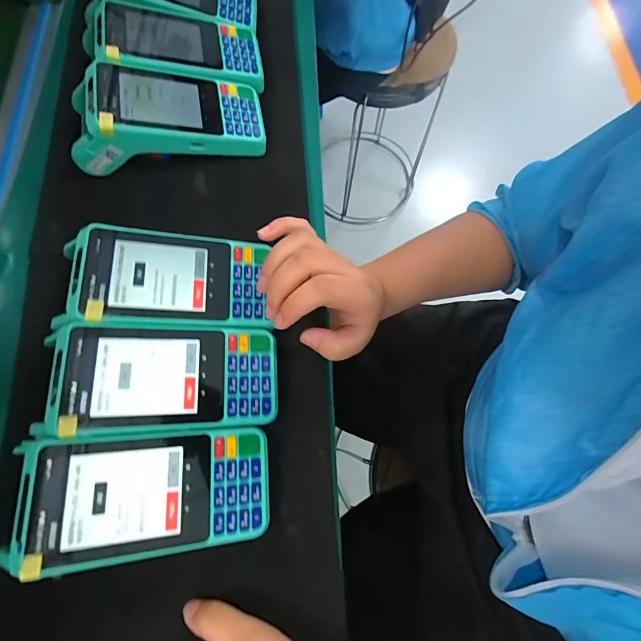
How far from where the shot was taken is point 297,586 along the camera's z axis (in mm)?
258

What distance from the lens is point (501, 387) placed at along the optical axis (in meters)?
0.239

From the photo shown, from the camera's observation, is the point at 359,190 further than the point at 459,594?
Yes

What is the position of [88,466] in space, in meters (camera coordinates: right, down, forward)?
(-0.147, 0.092, 0.230)

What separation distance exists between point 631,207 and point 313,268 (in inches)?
6.65

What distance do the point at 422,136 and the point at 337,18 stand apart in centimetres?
81.2

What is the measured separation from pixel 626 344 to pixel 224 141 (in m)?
0.337

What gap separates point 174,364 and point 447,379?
1.104ft

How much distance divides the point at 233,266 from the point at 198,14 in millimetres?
289

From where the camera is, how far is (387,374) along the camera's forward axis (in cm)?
47.8

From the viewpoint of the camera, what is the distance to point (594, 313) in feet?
0.612

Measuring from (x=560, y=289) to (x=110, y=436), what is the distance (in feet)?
0.992

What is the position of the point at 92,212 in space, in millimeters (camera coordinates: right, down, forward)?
(-209, -99, 334)

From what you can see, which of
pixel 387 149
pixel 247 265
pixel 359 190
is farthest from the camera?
pixel 387 149

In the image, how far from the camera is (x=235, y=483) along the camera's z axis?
9.94 inches

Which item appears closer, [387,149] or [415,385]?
[415,385]

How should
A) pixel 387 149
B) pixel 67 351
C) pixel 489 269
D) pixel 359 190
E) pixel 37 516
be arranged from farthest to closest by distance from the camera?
pixel 387 149
pixel 359 190
pixel 489 269
pixel 67 351
pixel 37 516

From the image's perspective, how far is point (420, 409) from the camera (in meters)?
0.467

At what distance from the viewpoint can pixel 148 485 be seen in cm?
23.7

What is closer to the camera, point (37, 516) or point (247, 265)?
point (37, 516)

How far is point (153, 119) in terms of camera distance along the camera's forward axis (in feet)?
1.034

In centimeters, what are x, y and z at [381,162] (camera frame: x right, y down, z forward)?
(23.2, -59.9, 137.6)

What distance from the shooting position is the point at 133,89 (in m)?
0.319
